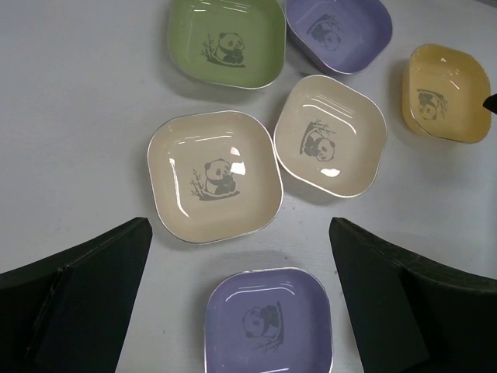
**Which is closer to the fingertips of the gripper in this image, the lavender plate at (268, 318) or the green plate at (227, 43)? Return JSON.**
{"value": "lavender plate"}

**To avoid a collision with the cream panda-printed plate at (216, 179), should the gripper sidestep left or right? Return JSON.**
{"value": "right"}

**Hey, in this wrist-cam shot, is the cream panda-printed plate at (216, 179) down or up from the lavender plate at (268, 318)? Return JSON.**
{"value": "up"}

